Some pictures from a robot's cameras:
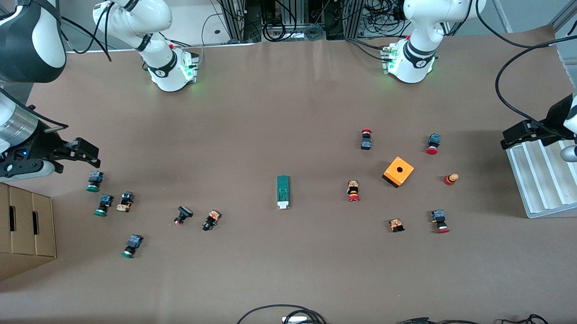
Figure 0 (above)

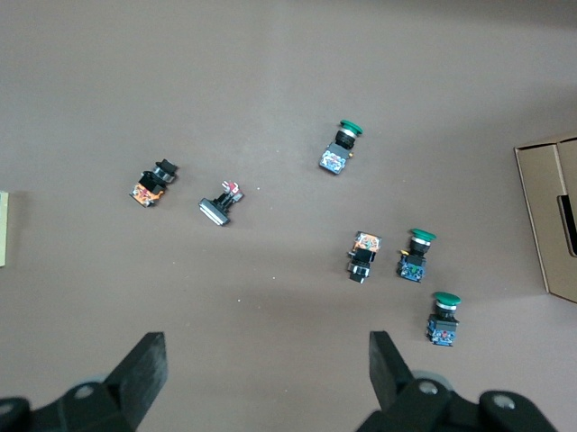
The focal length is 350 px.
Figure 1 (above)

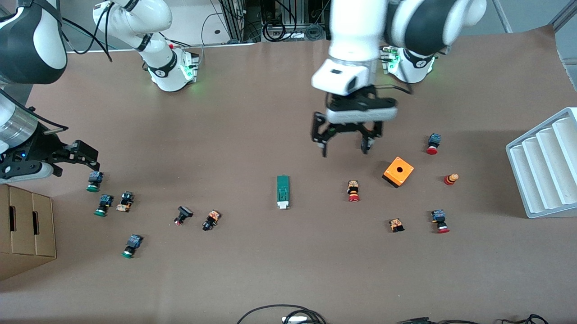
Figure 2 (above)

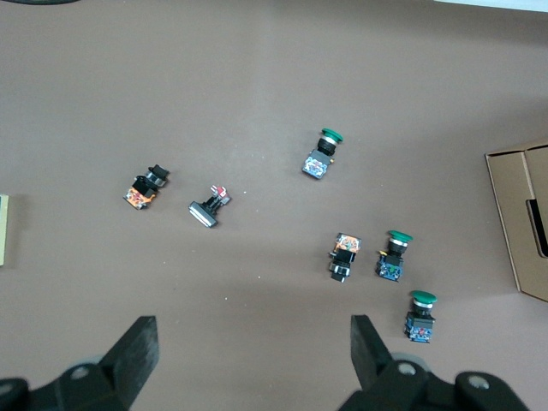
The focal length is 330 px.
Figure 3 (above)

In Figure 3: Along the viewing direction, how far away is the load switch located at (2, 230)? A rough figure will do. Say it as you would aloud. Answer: five hundred forty millimetres
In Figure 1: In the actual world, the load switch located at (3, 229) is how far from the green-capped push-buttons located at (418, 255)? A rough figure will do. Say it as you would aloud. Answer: six hundred forty-seven millimetres
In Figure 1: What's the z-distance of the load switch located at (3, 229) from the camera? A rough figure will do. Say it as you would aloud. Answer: five hundred thirty-nine millimetres
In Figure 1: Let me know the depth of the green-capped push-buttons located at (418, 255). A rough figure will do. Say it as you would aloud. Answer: five hundred thirty-six millimetres
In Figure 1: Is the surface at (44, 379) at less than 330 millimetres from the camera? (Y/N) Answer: N
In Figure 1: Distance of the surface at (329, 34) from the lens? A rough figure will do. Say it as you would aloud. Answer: five hundred thirty-three millimetres
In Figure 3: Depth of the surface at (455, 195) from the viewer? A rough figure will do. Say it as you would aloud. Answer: five hundred forty-nine millimetres
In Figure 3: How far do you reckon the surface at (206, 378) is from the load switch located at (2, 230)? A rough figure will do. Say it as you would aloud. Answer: four hundred eighteen millimetres
